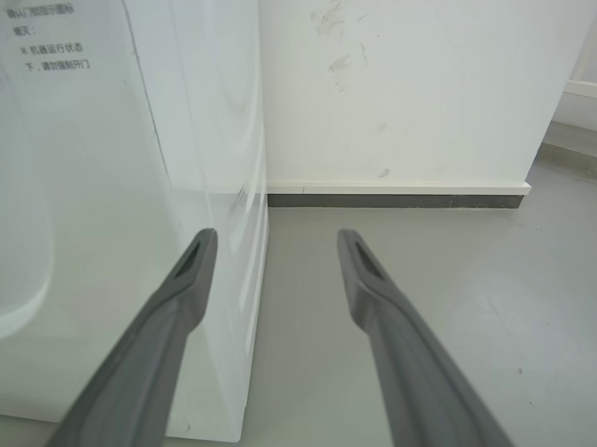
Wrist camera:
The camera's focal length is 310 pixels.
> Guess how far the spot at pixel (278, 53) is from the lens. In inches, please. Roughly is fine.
26 inches.
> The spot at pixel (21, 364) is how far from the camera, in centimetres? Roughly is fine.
I'd say 28 centimetres.
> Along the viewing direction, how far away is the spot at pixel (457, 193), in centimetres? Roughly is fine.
It's 84 centimetres away.
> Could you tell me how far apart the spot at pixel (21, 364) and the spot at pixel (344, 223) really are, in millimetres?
My estimate is 693 millimetres.
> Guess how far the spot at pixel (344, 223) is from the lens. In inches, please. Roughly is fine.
The camera is 33 inches from the spot at pixel (344, 223).
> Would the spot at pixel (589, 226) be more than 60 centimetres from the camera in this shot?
Yep.
